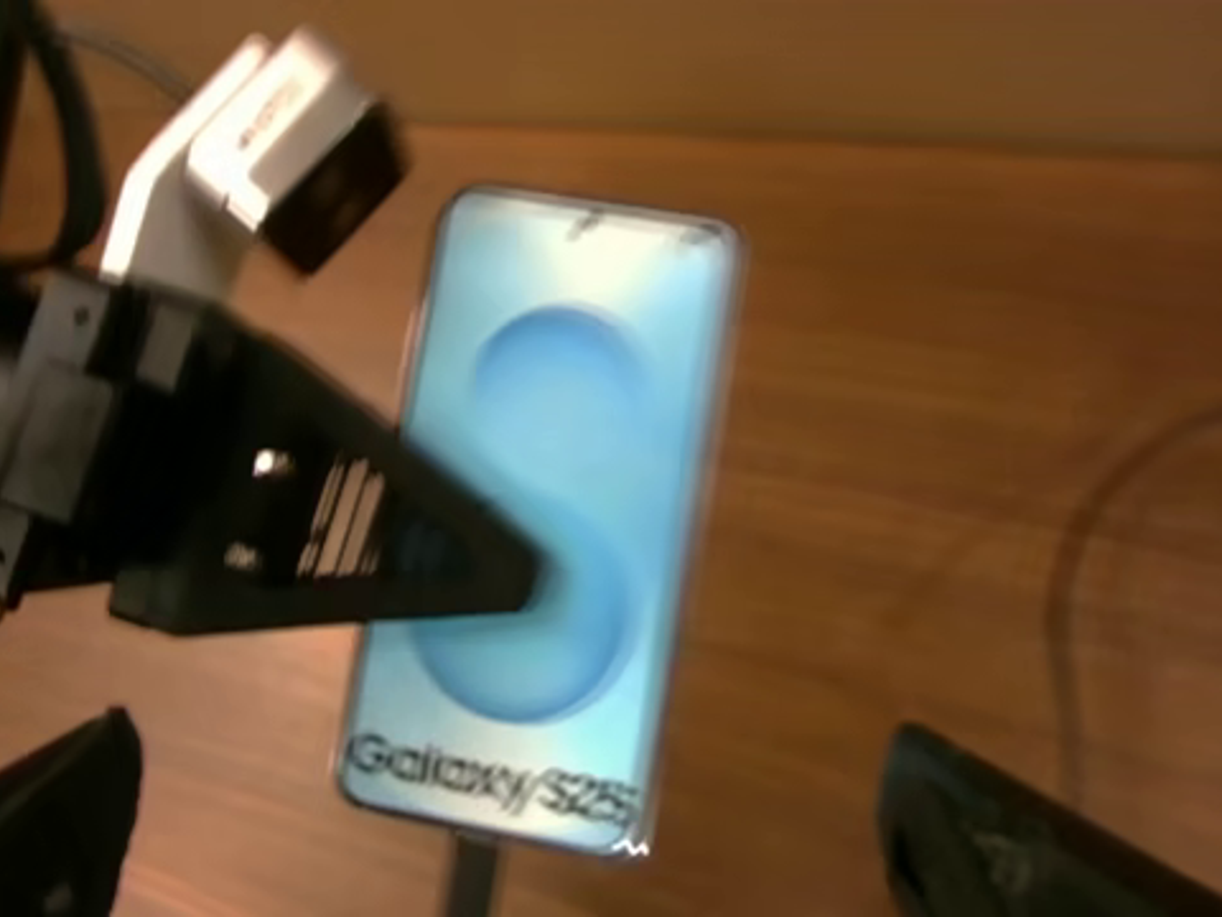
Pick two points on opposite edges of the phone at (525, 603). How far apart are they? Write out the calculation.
Real size ~ 14.0 cm
Edges: (488, 831), (592, 203)
Apparent size = sqrt((592 - 488)**2 + (831 - 203)**2) = 637 px
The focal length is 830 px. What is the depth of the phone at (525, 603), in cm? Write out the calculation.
Depth = focal length * real size / apparent size = 830 * 14.0 / 637 = 18.2 cm
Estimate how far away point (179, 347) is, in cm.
15.5
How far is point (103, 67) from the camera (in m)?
0.660
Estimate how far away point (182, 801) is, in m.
0.450
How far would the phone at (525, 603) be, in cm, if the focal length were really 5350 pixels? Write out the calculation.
Depth = focal length * real size / apparent size = 5350 * 14.0 / 637 = 117.6 cm
